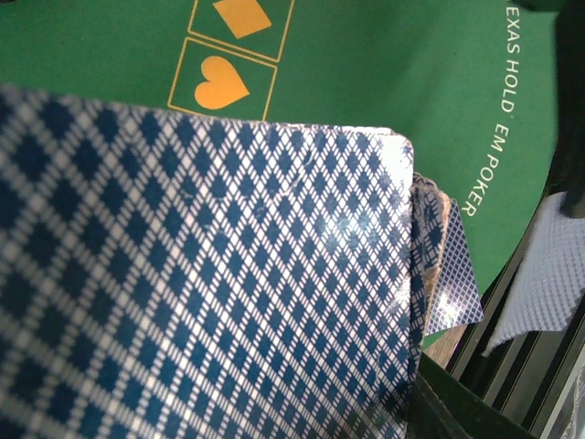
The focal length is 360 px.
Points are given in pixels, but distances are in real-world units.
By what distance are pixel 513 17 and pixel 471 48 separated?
0.144ft

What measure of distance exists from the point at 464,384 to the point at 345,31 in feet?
0.839

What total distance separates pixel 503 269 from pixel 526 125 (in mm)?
106

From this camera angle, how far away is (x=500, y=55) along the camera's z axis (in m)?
0.254

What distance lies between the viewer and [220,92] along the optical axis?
8.29 inches

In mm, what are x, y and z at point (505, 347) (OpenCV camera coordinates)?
(152, 91, 257)

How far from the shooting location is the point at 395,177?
0.057 m

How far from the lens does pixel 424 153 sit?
240 millimetres

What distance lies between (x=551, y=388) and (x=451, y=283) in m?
0.121

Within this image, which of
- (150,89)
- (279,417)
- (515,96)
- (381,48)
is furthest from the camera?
(515,96)

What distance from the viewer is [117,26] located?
0.198 m

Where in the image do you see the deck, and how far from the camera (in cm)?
(201, 274), 4.3 cm

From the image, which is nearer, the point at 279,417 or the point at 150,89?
the point at 279,417

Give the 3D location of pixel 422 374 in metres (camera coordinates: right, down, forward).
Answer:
(0.023, 0.028, 0.065)

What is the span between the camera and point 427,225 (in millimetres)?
59

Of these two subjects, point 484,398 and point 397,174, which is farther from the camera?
point 484,398

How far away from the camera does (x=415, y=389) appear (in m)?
0.061

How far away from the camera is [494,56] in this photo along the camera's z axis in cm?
25.3
